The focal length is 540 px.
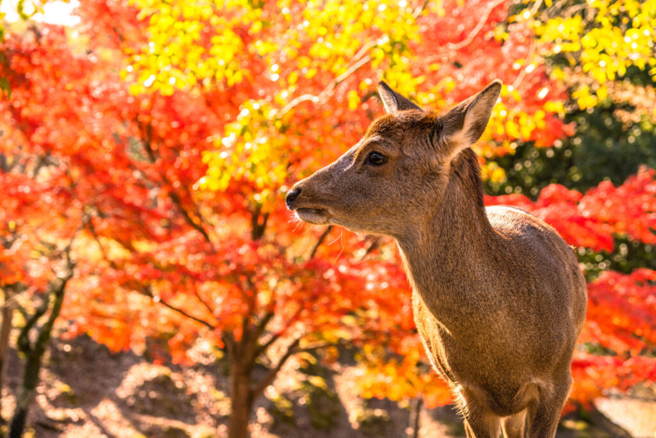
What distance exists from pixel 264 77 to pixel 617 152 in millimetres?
10997

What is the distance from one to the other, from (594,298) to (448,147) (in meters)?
5.50

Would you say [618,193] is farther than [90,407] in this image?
No

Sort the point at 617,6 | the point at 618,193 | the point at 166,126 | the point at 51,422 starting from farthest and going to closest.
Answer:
the point at 51,422 → the point at 166,126 → the point at 618,193 → the point at 617,6

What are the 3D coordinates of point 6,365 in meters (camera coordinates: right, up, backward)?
(-7.87, -3.59, -13.09)

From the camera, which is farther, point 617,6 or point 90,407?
point 90,407

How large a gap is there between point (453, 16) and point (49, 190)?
7.53m

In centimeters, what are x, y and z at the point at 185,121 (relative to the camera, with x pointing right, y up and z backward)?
(-246, 168, -923)

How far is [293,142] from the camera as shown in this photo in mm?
6852

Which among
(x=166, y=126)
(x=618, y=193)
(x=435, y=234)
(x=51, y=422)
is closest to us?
(x=435, y=234)

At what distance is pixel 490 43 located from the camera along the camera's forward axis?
10.1 metres

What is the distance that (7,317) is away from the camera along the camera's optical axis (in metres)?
10.9

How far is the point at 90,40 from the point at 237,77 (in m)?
6.67

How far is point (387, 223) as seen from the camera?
2732 millimetres

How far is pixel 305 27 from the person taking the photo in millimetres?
5066

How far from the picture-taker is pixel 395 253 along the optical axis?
707 cm

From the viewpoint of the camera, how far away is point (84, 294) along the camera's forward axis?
889cm

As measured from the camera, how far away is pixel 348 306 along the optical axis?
782cm

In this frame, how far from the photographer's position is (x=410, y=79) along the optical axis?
5.34 m

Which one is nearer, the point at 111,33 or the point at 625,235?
the point at 111,33

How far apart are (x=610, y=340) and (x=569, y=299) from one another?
621 centimetres

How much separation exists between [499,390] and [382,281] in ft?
14.5

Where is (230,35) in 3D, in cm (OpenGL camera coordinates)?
(-97, 181, -530)
